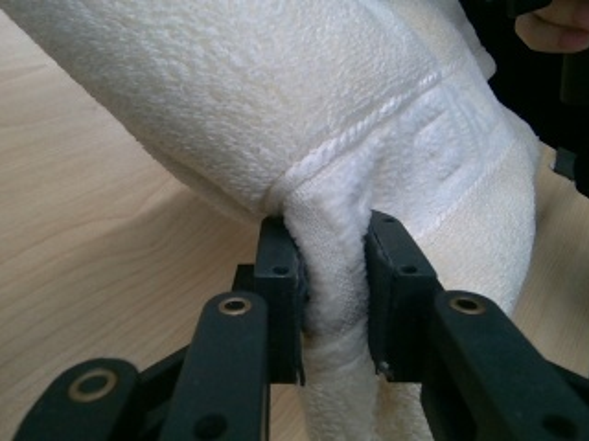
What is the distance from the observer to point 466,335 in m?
0.063

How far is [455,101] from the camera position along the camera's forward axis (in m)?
0.139

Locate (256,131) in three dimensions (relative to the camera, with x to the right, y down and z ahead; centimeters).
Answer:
(-0.8, -1.9, 8.6)

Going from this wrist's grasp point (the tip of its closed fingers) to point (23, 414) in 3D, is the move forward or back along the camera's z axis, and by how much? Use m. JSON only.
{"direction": "forward", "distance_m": 0.043}

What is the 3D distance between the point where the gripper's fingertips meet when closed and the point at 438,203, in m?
0.040

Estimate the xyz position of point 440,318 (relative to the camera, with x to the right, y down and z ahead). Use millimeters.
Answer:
(25, 17, 68)

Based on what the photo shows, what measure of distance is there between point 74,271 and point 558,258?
0.315 metres

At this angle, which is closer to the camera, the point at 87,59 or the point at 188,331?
the point at 87,59

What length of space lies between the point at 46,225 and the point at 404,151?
0.634ft

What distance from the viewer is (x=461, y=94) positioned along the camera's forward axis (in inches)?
5.69

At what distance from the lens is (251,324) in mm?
64

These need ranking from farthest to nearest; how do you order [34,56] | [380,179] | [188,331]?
[34,56] → [188,331] → [380,179]

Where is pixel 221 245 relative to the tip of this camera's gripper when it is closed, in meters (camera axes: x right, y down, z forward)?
(-0.049, 0.007, 0.116)

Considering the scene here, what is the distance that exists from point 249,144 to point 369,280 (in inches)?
1.60

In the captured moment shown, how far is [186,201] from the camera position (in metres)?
0.245

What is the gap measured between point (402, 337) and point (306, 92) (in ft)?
0.187

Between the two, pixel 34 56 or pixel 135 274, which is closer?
pixel 135 274

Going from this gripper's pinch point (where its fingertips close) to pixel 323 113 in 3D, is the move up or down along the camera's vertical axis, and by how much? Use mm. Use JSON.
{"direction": "up", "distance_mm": 33}

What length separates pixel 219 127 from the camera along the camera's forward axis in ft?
0.277

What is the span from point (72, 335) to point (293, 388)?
10.5cm

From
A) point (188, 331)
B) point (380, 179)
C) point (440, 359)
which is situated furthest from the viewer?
point (188, 331)

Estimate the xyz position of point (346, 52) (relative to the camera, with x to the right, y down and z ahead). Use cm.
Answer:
(1.3, -4.2, 9.8)

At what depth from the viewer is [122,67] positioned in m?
0.078

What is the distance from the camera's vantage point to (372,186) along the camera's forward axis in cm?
10.3

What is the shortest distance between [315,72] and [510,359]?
70 millimetres

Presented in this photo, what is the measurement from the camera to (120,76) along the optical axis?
79 mm
